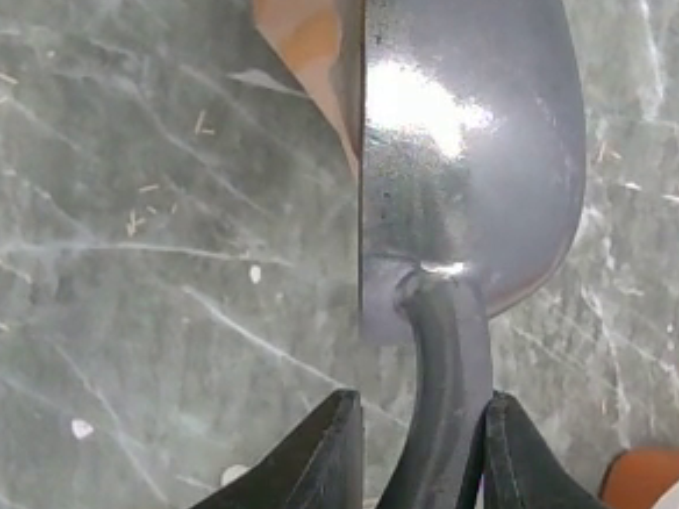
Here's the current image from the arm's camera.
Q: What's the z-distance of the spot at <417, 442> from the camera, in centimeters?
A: 12.6
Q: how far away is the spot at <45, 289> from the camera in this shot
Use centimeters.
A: 41.6
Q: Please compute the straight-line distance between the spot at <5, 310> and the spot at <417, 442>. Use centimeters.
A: 32.8
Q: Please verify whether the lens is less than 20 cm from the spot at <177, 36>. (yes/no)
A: no
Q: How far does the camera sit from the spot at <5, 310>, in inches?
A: 16.3
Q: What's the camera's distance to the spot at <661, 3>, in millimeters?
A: 443
